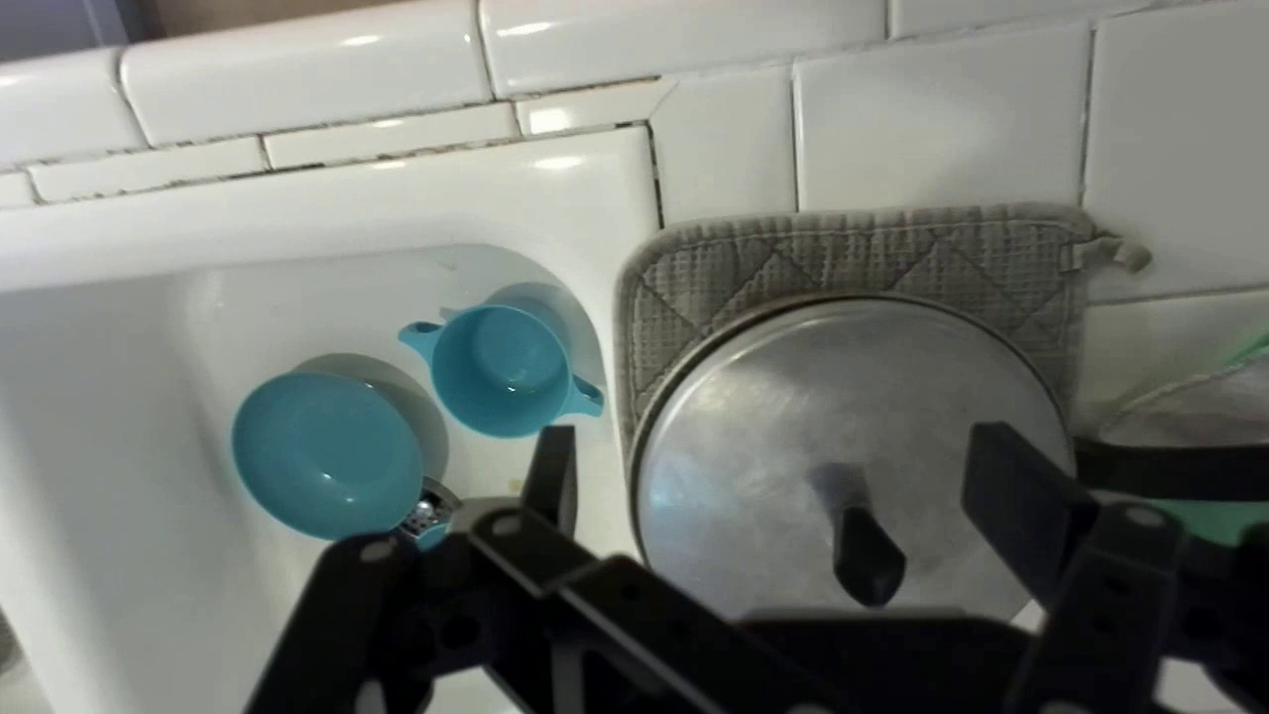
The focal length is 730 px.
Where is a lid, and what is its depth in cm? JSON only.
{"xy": [804, 437], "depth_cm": 25.4}
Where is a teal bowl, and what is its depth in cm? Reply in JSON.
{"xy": [328, 459], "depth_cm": 57.7}
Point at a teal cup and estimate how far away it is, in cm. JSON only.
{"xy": [509, 388], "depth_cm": 54.0}
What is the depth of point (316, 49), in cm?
29.8
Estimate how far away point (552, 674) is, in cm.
9.9
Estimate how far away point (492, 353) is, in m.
0.529
